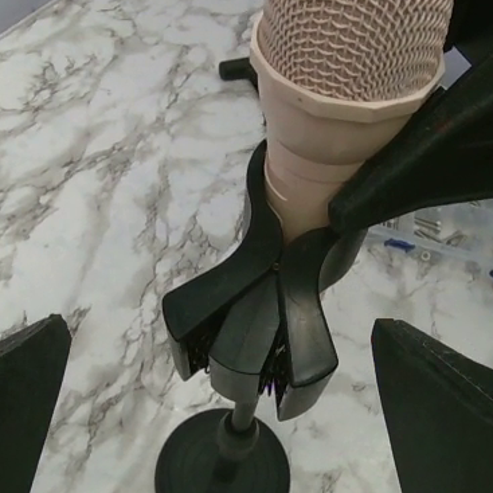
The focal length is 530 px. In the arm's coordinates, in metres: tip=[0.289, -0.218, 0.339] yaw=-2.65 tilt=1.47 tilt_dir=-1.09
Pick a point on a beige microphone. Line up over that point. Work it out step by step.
Beige microphone: pixel (351, 30)
Spot straight below the gripper: (222, 334)
Offset right in the picture ≈ 0.020 m
Offset up in the picture ≈ 0.040 m
Picture right, in the arm's axes = (cos(yaw), sin(yaw)) = (cos(-2.65), sin(-2.65)) = (-0.882, -0.472)
Picture up, in the arm's axes = (-sin(yaw), cos(yaw)) = (0.472, -0.882)
Move = offset right · picture right + offset up · picture up = 0.020 · (-0.882, -0.472) + 0.040 · (0.472, -0.882) = (0.001, -0.045) m
New position = tip + move = (0.289, -0.218) + (0.001, -0.045) = (0.290, -0.263) m
Length of the move = √(0.001² + (-0.045)²) = 0.045 m
Lined up already (within 0.02 m)? 0.045 ≥ 0.02, so no
